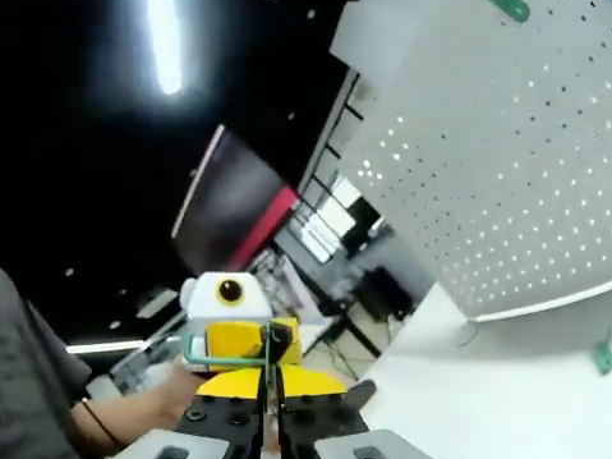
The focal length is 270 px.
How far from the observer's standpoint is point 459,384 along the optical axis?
303mm

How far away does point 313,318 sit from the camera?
87.2 centimetres

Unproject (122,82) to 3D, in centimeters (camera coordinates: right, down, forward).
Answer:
(-127.6, -109.4, 140.4)

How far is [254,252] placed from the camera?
2.734ft

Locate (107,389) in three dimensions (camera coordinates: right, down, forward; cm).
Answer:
(-410.7, 343.6, 385.4)

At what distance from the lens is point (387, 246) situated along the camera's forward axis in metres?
2.425

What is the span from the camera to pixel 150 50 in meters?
1.381

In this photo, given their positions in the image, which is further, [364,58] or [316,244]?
[316,244]

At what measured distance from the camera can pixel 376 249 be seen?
258.1 cm

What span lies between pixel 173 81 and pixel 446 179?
74.41 inches

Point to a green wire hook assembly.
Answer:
[225,361]

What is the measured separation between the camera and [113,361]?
166.51 inches

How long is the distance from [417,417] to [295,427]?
37.5cm

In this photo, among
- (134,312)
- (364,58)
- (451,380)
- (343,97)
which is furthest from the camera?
(134,312)

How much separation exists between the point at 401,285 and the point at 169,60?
2749 millimetres

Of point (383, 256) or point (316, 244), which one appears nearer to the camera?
point (383, 256)

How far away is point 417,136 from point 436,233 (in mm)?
149

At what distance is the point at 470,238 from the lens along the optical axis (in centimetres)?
32.3
